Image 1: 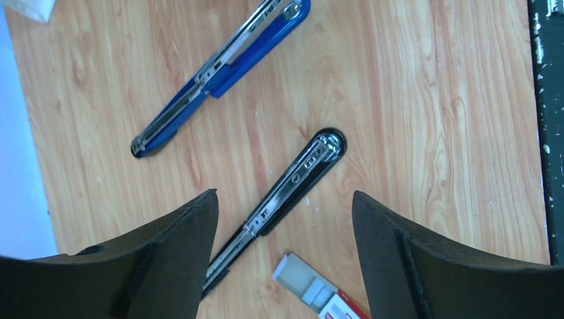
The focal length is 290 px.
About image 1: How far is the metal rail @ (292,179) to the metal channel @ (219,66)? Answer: 14.5 centimetres
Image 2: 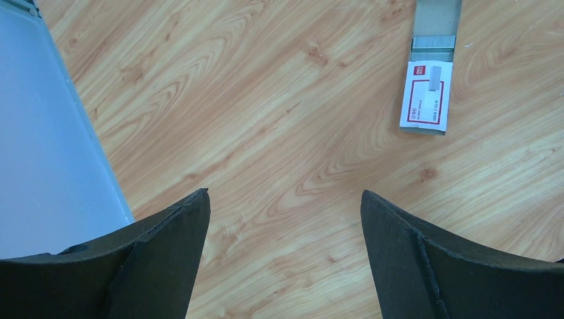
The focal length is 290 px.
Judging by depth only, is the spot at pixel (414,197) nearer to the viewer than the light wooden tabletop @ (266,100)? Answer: yes
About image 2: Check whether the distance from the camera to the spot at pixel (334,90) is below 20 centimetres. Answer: no
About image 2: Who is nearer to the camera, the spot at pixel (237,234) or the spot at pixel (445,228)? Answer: the spot at pixel (445,228)
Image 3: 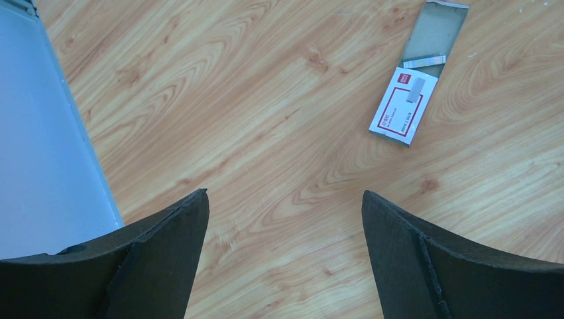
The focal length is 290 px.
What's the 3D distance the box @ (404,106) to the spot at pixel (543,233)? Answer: 15.7 centimetres
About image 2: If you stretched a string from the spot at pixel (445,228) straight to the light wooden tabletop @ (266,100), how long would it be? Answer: 23.0 centimetres
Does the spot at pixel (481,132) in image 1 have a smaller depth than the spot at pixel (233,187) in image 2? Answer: yes
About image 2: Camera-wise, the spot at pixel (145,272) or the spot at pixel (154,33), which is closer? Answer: the spot at pixel (145,272)
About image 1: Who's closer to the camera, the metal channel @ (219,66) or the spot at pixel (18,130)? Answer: the metal channel @ (219,66)
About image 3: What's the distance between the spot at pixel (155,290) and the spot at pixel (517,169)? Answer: 29.0 centimetres
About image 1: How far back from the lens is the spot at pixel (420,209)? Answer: 28.0 centimetres
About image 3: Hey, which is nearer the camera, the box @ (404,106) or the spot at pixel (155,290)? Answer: the spot at pixel (155,290)
